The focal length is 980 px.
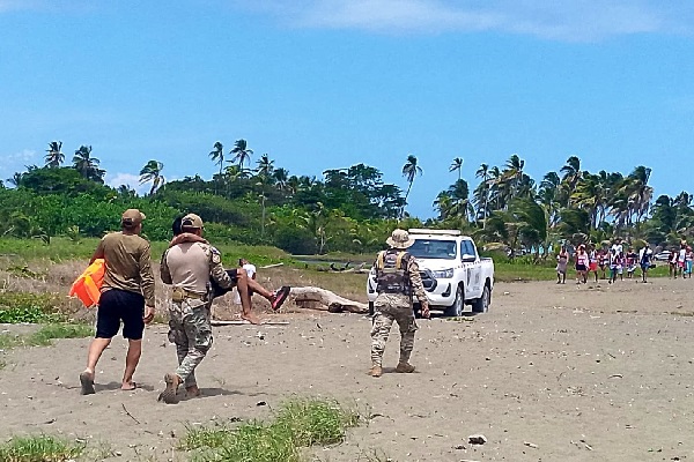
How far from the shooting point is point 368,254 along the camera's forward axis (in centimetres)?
7675

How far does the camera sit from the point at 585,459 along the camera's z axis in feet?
21.4

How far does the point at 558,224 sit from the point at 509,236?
327 cm

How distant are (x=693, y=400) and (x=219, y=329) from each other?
8.80m

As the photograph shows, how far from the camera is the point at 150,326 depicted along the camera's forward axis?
17.0 m

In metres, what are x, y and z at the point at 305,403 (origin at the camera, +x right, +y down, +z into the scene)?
(-0.34, 1.45, 8.16)

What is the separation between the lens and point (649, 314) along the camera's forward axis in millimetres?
22781

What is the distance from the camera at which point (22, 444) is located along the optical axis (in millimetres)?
6801

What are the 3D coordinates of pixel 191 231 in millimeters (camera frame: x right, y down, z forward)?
(-1457, 5, 9133)

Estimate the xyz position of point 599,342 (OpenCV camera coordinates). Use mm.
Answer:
(3726, 1646, 14375)

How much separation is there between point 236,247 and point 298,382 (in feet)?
187

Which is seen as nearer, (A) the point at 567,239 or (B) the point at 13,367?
(B) the point at 13,367

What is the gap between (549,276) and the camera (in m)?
48.7

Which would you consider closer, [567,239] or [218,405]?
[218,405]

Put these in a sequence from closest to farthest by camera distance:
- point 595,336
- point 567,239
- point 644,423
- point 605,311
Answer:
point 644,423, point 595,336, point 605,311, point 567,239

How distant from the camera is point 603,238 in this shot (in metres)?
71.3

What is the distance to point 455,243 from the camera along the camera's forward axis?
20125 mm

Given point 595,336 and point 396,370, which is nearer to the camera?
point 396,370

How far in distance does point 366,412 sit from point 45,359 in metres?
5.61

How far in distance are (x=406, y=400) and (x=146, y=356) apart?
4.86m

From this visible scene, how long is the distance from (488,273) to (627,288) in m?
15.2

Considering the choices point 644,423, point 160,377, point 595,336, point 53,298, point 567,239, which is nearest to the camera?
point 644,423

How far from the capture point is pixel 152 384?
10164 millimetres
